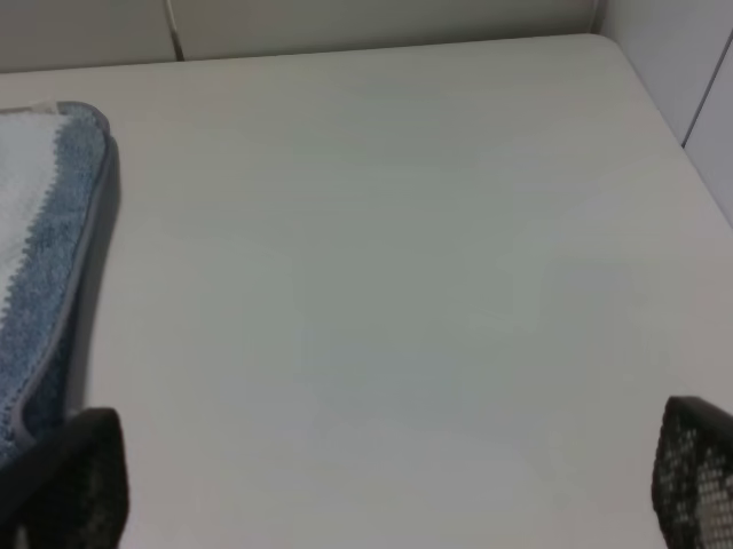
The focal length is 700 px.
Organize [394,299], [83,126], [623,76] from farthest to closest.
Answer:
[623,76] → [83,126] → [394,299]

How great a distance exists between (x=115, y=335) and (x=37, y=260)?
0.078 metres

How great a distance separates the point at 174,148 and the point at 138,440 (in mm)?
259

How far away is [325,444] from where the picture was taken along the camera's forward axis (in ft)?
1.317

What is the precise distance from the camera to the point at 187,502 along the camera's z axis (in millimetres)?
379

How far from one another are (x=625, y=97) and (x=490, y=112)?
0.122m

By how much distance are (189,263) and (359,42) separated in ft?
1.000

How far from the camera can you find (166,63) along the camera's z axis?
2.131ft

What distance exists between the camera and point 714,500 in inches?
3.78

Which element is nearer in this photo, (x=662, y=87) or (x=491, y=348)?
(x=491, y=348)

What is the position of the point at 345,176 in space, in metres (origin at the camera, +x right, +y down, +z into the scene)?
(-0.019, -0.078, 0.548)

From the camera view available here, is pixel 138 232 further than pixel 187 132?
No

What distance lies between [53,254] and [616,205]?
1.325ft

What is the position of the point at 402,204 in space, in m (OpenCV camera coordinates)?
(0.025, -0.054, 0.529)

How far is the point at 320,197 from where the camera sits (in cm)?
53.2

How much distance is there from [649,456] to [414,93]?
36.5cm

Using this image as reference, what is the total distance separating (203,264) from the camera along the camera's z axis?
0.487 meters

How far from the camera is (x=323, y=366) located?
43.5 centimetres

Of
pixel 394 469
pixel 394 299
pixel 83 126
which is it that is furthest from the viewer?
pixel 83 126

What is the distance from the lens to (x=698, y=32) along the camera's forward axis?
0.537 metres

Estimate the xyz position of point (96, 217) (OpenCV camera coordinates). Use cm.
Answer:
(-19.4, -4.1, 50.0)

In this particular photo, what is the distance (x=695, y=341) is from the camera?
1.476 ft
